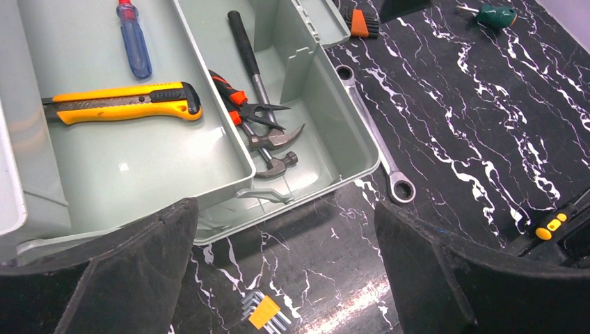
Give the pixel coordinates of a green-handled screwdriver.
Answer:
[497, 15]

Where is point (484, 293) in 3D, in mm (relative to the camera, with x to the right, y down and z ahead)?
(44, 28, 66)

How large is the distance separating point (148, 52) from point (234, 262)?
0.252 metres

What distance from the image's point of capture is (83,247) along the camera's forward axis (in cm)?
8.6

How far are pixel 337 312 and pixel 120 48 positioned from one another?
0.375 m

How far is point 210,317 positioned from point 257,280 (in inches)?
2.62

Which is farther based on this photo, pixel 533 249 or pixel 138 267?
pixel 533 249

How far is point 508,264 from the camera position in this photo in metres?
0.071

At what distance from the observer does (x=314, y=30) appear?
1.194ft

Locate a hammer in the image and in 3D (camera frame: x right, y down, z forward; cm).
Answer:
(268, 139), at (-2.8, -4.0, 39.3)

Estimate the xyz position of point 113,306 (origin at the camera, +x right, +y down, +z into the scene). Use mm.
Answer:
(-47, 36, 79)

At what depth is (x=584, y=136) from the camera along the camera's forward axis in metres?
0.485

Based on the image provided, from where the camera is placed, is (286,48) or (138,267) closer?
(138,267)

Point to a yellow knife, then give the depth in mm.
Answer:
(125,102), 270 mm

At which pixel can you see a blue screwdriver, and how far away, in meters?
(133,42), 0.288 meters

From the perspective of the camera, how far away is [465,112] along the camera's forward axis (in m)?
0.477

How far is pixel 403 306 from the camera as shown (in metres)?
0.112

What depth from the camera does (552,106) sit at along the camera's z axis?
49.9 cm

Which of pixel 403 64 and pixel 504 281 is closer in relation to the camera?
pixel 504 281

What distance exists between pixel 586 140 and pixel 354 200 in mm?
412

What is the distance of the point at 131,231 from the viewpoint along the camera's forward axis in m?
0.099
